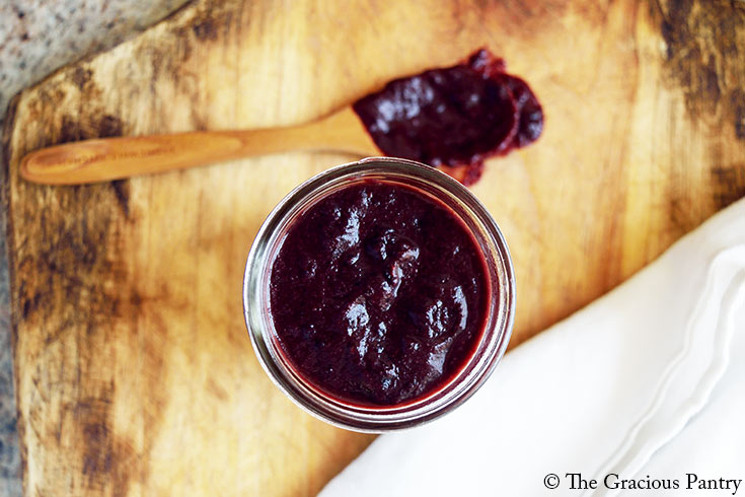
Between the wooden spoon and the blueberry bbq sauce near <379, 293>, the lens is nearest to the blueberry bbq sauce.
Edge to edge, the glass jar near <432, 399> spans 8.3 centimetres.
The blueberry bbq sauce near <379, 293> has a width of 6.7 centimetres.
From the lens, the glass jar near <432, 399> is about 31.5 centimetres away.
